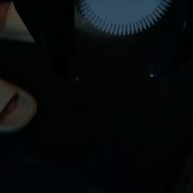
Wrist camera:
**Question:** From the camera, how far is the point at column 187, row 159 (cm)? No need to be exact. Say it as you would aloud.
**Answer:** fifty-six centimetres

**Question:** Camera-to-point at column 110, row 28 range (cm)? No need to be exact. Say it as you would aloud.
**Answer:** eight centimetres

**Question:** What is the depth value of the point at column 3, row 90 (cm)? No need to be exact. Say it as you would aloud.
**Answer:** fifty-seven centimetres

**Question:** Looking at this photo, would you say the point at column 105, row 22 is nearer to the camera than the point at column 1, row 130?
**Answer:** yes

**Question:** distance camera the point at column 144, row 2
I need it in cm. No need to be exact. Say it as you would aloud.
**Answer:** eight centimetres

